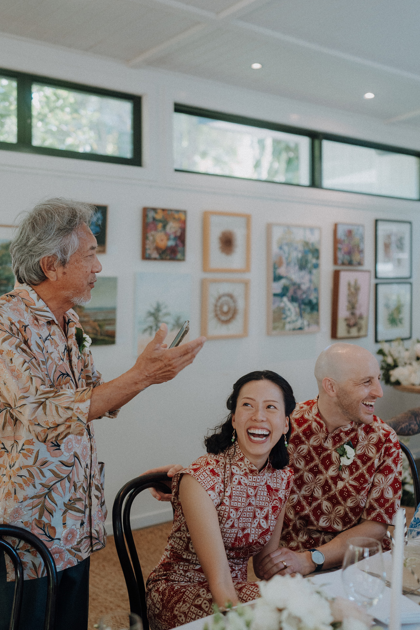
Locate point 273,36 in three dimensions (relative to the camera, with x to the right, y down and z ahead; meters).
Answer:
(0.36, -1.58, 3.57)

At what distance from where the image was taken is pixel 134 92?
4.20 m

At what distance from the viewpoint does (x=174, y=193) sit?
14.4 ft

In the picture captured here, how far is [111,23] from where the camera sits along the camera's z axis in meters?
3.42

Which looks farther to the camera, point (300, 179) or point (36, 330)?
point (300, 179)

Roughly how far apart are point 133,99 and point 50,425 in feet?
9.95

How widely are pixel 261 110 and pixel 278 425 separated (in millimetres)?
3425

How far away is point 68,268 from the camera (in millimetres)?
2018

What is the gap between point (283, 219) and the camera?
5.05 metres

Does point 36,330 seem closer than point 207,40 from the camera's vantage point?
Yes

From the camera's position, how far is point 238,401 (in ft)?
6.92

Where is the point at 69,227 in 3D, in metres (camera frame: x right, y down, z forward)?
(-0.45, -0.28, 2.03)

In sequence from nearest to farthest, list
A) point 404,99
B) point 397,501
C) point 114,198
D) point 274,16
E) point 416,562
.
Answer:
1. point 416,562
2. point 397,501
3. point 274,16
4. point 114,198
5. point 404,99

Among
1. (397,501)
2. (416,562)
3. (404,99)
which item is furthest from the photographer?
(404,99)

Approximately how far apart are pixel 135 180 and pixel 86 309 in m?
0.92

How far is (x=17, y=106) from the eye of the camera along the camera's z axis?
147 inches

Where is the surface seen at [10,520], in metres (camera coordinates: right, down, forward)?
(-0.58, 0.60, 1.84)

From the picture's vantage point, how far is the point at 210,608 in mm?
1847

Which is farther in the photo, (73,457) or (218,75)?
(218,75)

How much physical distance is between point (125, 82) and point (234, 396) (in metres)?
2.75

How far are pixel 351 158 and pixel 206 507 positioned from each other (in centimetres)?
441

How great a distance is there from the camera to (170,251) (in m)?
4.36

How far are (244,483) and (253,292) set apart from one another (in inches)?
117
